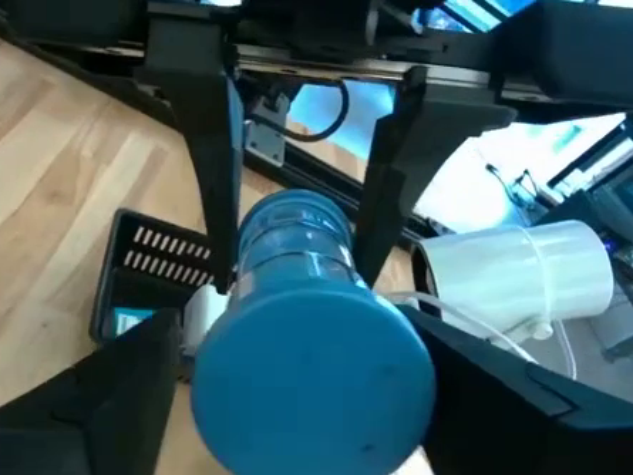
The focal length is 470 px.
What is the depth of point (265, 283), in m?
0.086
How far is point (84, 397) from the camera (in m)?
0.064
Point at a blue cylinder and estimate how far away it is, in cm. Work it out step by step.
Pixel: (313, 381)
Edge pixels: (195, 416), (386, 300)
Apparent span = √((386 − 195)² + (416 − 300)²) = 223 px
Actual span ≈ 3.9 cm
Distance from the camera = focal length × actual span / apparent span = 470 × 3.9 / 223 = 8.2 cm
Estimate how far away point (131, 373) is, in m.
0.072
